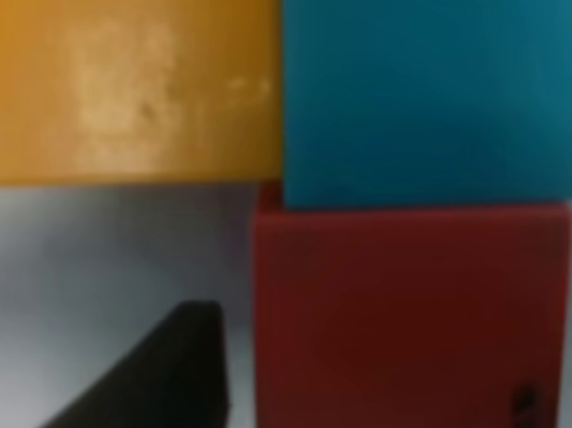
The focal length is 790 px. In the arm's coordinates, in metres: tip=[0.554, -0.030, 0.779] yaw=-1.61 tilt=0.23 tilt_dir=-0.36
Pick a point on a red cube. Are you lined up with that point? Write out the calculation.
Red cube: at (407, 321)
Spot straight below the gripper: (394, 331)
Offset right in the picture ≈ 0.000 m
Offset up in the picture ≈ 0.009 m
Picture right, in the arm's axes = (cos(yaw), sin(yaw)) = (cos(-1.61), sin(-1.61)) = (-0.039, -0.999)
Picture up, in the arm's axes = (-sin(yaw), cos(yaw)) = (0.999, -0.039)
Move = offset right * picture right + offset up * picture up = 0.000 * (-0.039, -0.999) + 0.009 * (0.999, -0.039) = (0.009, 0.000) m
Goal = tip + move = (0.554, -0.030) + (0.009, 0.000) = (0.563, -0.030) m
Length of the move = sqrt(0.009^2 + 0.000^2) = 0.009 m
Lined up (within 0.02 m)? 0.009 < 0.02, so yes
